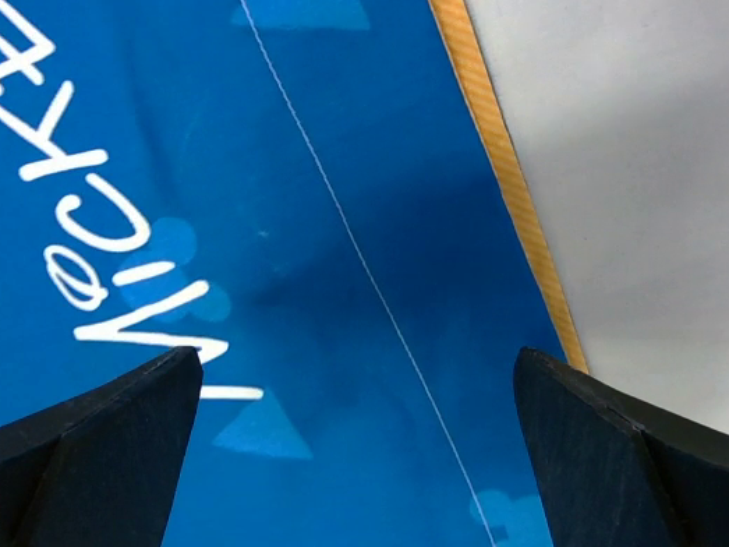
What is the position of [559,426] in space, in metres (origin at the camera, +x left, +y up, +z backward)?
(-0.041, -0.032, -0.114)

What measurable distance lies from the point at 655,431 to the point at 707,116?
0.287ft

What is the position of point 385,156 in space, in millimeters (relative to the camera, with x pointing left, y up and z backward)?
(-6, 31, -146)

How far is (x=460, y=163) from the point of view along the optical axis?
0.471 ft

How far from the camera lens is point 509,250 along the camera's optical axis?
0.150 metres

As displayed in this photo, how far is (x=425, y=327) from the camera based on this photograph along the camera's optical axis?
161 millimetres

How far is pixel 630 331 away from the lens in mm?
154

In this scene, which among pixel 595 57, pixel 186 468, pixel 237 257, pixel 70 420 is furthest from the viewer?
pixel 186 468

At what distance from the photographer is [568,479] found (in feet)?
0.362

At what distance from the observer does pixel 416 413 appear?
0.172 meters

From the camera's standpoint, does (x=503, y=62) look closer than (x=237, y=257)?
Yes

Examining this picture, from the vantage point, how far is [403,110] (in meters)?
0.141

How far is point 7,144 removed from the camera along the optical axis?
0.163m

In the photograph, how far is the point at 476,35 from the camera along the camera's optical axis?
0.135 meters

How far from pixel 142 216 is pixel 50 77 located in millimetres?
46

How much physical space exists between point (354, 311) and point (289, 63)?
7.1 cm

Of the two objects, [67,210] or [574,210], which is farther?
[67,210]

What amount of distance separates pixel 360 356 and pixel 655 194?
0.303ft

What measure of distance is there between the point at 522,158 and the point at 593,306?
1.82 inches

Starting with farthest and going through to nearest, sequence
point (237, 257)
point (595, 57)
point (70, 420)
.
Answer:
1. point (237, 257)
2. point (595, 57)
3. point (70, 420)

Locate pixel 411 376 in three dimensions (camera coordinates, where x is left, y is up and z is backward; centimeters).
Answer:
(-1.4, -3.1, -16.8)

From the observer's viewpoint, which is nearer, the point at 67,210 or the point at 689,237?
the point at 689,237

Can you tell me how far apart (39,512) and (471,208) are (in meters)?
0.115
